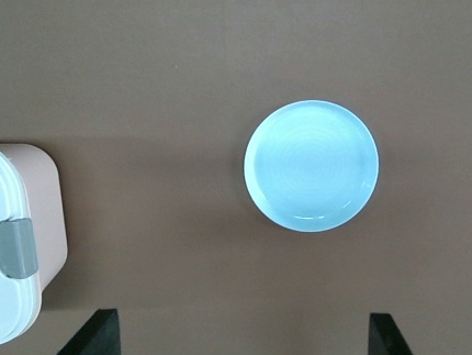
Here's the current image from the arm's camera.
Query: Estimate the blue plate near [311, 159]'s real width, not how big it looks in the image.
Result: I'd put it at 18.4 cm.
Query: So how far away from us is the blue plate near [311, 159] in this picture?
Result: Estimated at 59.3 cm.
